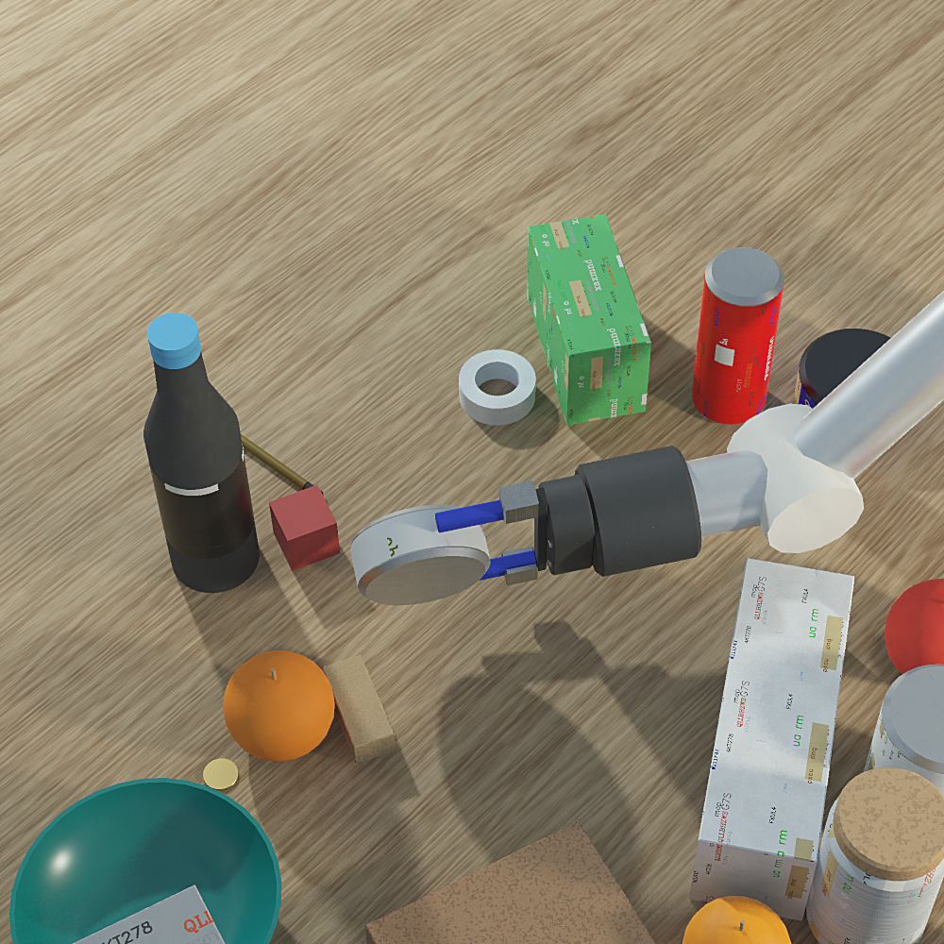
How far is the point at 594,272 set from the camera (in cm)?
147.1

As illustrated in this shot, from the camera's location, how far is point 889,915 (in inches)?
46.06

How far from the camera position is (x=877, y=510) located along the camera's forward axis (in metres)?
1.436

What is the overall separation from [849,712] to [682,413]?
0.265 meters

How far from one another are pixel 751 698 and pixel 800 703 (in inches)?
1.13

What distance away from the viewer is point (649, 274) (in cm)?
157.3

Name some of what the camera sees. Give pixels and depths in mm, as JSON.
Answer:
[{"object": "bottle", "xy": [197, 464], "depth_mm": 1291}]

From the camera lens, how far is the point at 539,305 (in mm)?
1509

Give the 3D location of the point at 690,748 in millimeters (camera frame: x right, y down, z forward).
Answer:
(139, 175, 1324)

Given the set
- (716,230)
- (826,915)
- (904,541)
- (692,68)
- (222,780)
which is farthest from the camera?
(692,68)

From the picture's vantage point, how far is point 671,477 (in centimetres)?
129.6

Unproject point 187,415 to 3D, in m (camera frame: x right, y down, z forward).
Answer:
(-0.173, -0.034, 1.272)

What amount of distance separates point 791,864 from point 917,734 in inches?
4.08

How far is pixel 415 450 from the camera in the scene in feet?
4.833

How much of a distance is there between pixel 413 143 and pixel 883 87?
0.386 m

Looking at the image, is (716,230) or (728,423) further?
(716,230)

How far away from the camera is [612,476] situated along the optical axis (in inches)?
51.16

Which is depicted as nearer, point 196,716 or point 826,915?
point 826,915
